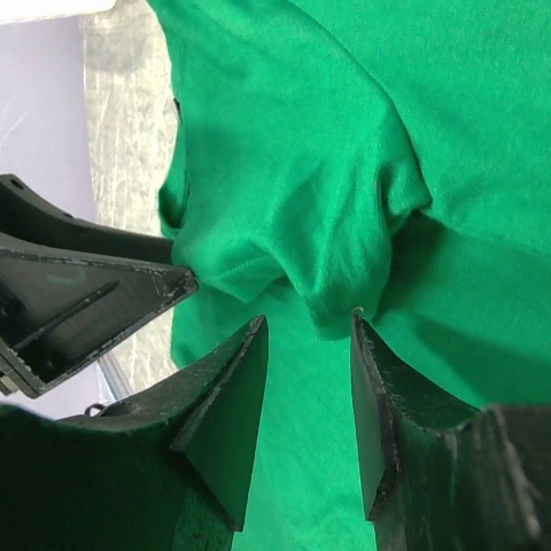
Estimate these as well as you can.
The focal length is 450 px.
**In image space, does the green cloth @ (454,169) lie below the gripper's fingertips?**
no

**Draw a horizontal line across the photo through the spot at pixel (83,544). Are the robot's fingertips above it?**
yes

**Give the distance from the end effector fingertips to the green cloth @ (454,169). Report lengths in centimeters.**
6.8

